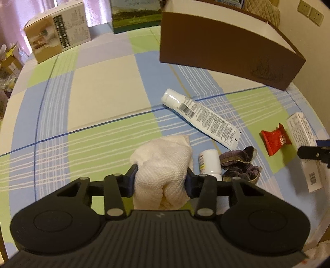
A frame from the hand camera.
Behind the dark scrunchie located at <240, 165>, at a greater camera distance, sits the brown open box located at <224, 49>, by 84 mm.
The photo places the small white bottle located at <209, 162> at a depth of 181 mm.
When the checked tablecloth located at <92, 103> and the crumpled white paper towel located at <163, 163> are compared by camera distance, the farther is the checked tablecloth.
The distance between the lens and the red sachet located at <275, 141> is 209 mm.
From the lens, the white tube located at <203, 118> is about 231 mm away.
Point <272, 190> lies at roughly 183 mm from the camera.
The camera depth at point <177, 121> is 239 mm.
